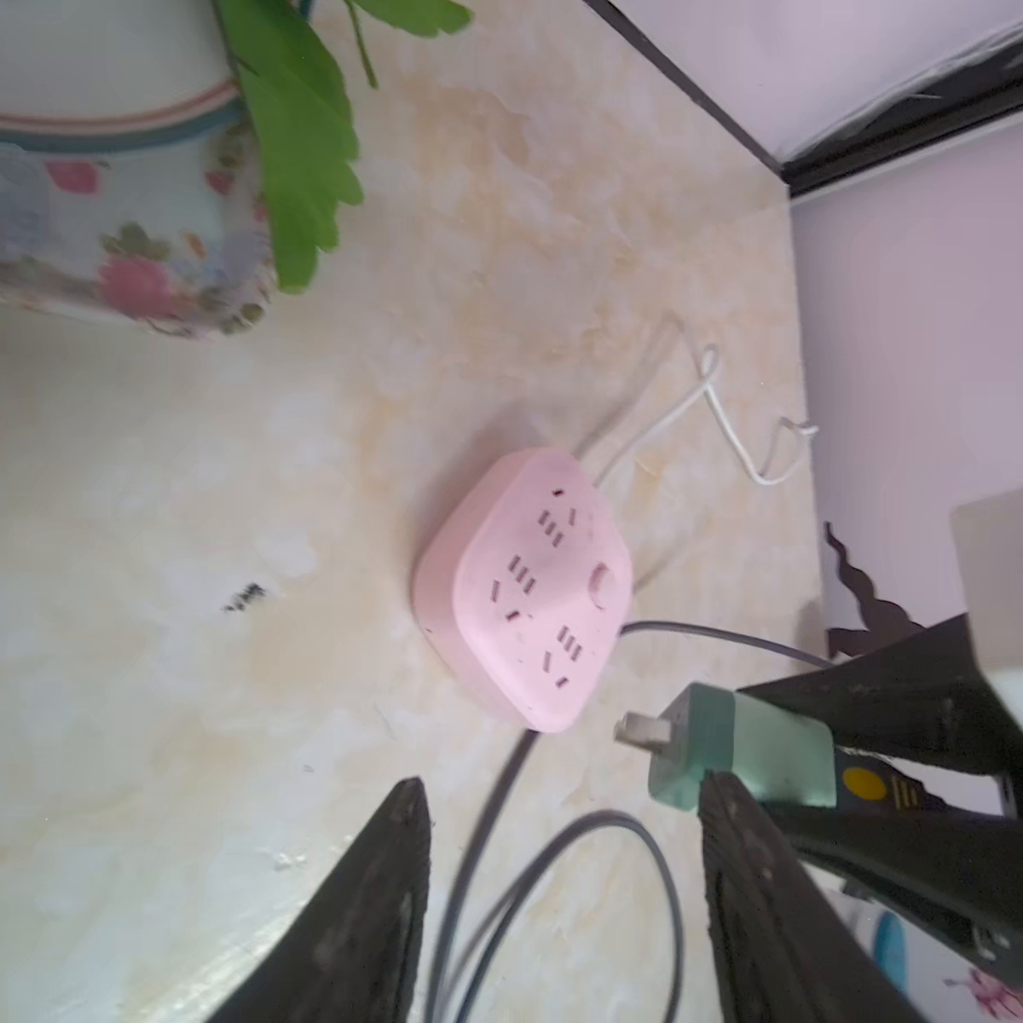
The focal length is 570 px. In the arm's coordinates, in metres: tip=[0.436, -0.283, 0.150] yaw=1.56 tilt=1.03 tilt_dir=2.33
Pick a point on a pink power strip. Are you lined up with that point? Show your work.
Pink power strip: pixel (521, 587)
Spot straight below the gripper: (239, 711)
Error right in the picture ~ 0.094 m
Error up in the picture ~ 0.036 m
Picture right, in the arm's axes = (cos(yaw), sin(yaw)) = (cos(1.56), sin(1.56)) = (0.011, 1.000)
Picture up, in the arm's axes = (-sin(yaw), cos(yaw)) = (-1.000, 0.011)
Move = error right * picture right + error up * picture up = 0.094 * (0.011, 1.000) + 0.036 * (-1.000, 0.011) = (-0.035, 0.094) m
Target = tip + move = (0.436, -0.283) + (-0.035, 0.094) = (0.401, -0.189) m
Length of the move = sqrt((-0.035)**2 + 0.094**2) = 0.100 m
Lined up (within 0.02 m)? 0.100 >= 0.02, so no
